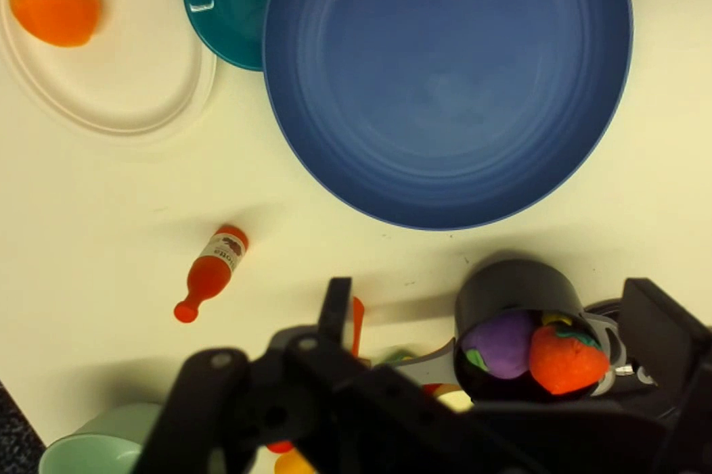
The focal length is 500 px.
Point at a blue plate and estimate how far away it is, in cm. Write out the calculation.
Position in the image: (446, 109)
Endpoints: (272, 109), (616, 109)
Size in pixels = 616 - 272 = 344 px
Real size ≈ 24.6 cm
Distance = focal length × real size / size in pixels = 500 × 24.6 / 344 = 35.8 cm
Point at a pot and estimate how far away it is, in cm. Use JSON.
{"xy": [518, 284], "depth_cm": 39.3}
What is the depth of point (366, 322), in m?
0.490
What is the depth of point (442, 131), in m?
0.396
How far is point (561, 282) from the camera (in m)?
0.410
